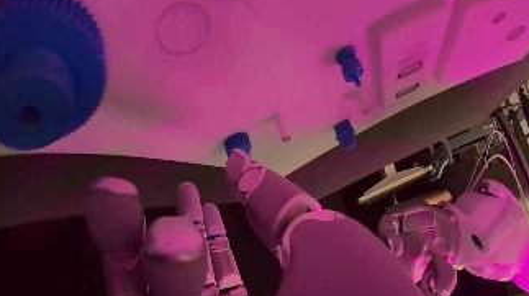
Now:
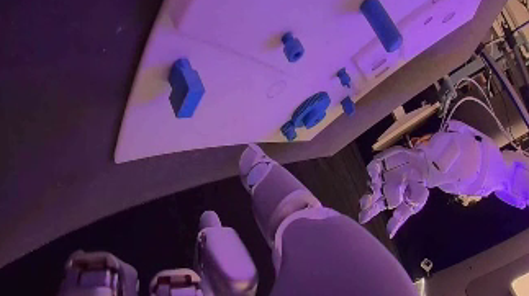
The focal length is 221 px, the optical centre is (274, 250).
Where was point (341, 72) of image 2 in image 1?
[348, 52]
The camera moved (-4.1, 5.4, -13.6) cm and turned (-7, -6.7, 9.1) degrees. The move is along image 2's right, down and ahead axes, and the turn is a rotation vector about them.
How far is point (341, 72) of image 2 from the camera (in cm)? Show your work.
Same point in image 1: (348, 52)
Lens distortion: too large to triangulate
Estimated depth ≈ 23.1 cm
